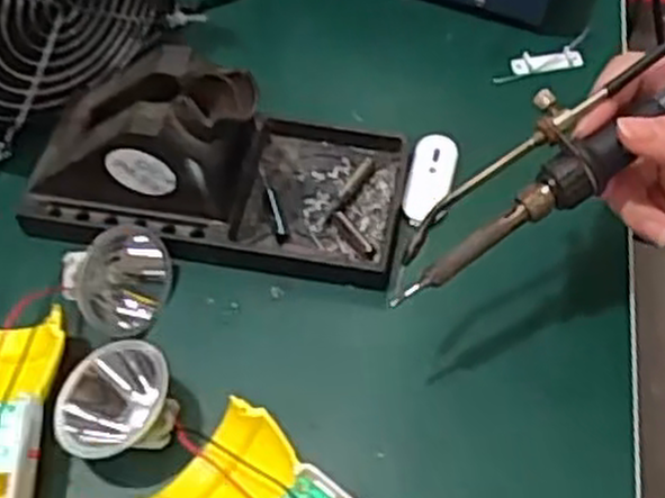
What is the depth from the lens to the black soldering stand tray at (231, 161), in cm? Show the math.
Opposite edges: (51, 133), (404, 191)
Actual span across the view ≈ 15.2 cm
Apparent span = sqrt((404 - 51)^2 + (191 - 133)^2) = 358 px
Focal length ≈ 890 px
Distance from the camera = focal length * actual span / apparent span = 890 * 15.2 / 358 = 37.8 cm
